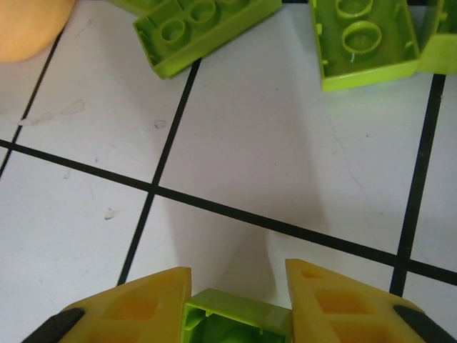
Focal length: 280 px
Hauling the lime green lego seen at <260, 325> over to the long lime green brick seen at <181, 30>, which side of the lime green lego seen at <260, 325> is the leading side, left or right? left
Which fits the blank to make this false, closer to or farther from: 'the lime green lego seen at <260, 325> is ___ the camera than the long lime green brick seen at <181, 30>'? farther from
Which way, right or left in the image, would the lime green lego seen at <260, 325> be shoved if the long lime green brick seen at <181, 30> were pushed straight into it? right
